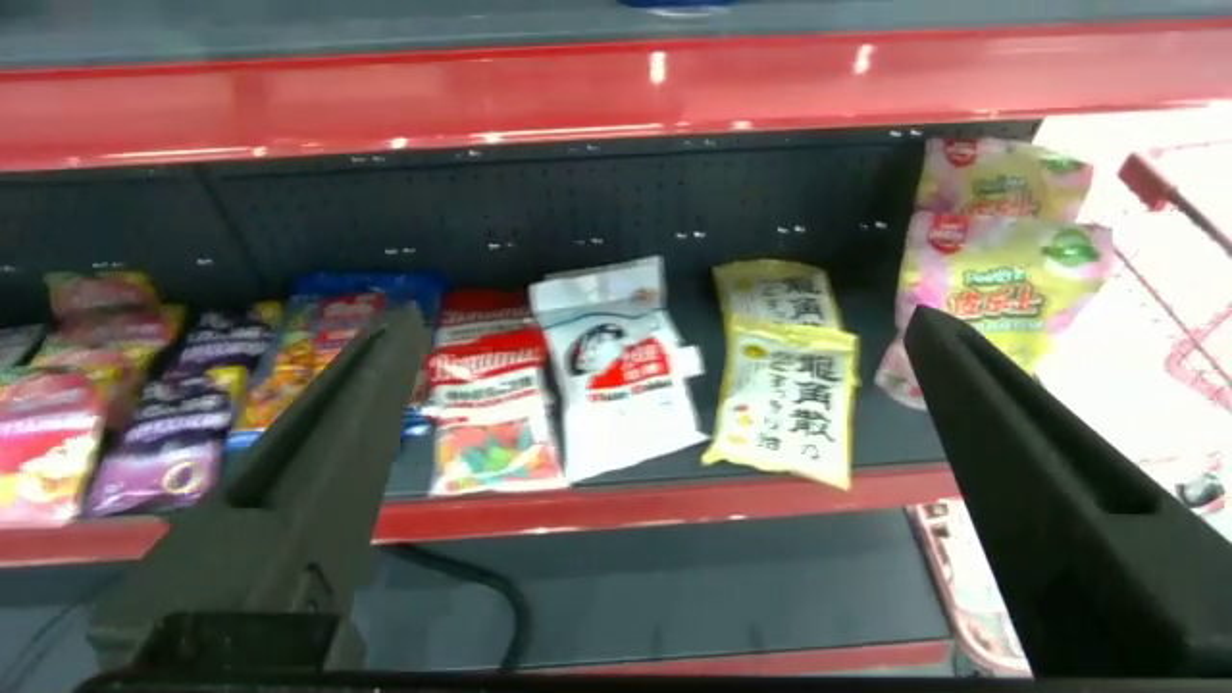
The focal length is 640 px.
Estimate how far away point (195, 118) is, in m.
0.27
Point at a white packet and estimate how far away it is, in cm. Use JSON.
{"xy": [616, 366], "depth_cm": 63.8}
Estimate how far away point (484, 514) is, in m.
0.60
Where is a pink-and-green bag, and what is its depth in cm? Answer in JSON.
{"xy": [992, 251], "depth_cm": 55.8}
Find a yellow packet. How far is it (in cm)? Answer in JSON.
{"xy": [782, 366], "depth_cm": 66.0}
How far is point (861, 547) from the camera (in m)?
0.96
